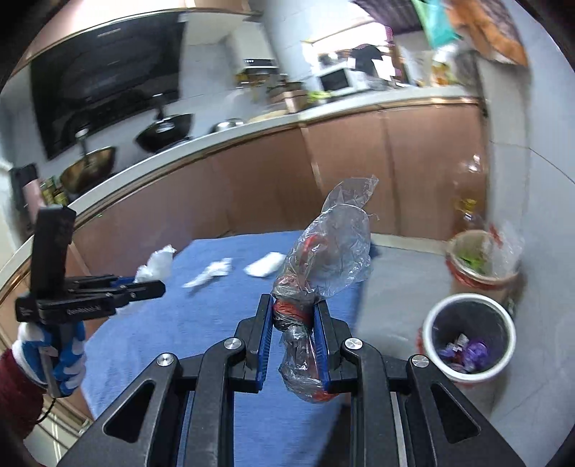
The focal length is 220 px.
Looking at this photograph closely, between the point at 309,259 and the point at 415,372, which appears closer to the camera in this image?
the point at 415,372

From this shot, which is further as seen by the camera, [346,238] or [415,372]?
[346,238]

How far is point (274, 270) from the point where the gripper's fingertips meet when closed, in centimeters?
30.3

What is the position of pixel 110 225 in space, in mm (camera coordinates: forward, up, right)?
(516, 62, -564)

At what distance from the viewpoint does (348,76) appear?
1140 mm

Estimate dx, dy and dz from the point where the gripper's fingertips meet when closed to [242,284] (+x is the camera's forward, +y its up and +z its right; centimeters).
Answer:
(30.6, -4.3, -10.2)

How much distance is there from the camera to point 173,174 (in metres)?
0.651

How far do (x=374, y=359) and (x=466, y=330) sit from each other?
63.9 cm

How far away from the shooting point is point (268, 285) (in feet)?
1.330

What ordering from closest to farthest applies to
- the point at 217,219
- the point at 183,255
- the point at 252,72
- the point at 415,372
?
the point at 415,372, the point at 183,255, the point at 217,219, the point at 252,72

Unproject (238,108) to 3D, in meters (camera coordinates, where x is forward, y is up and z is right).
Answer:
(1.354, 0.990, -0.393)

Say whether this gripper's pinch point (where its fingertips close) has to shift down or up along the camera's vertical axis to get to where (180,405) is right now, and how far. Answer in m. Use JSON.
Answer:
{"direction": "down", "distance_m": 0.021}

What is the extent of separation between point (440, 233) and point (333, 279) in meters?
1.041

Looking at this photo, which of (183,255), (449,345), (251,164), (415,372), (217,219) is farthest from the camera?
(251,164)

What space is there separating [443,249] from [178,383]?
45.70 inches

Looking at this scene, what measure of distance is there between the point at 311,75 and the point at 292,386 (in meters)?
1.836

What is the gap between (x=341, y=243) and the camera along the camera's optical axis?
4.30 inches

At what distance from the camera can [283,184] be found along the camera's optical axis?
1.031 meters

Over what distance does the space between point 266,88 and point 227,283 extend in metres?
1.687

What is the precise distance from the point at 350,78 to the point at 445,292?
1.397m

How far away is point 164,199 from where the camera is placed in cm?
64.4

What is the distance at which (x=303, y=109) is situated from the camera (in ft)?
4.295

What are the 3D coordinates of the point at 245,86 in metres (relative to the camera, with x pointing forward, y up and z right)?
(1.338, 1.200, -0.356)

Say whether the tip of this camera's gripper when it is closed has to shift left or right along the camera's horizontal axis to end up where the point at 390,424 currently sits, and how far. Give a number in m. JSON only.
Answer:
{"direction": "right", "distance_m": 0.026}

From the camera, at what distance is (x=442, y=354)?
438mm

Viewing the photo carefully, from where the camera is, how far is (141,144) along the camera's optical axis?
30.01 inches

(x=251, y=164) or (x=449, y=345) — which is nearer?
(x=449, y=345)
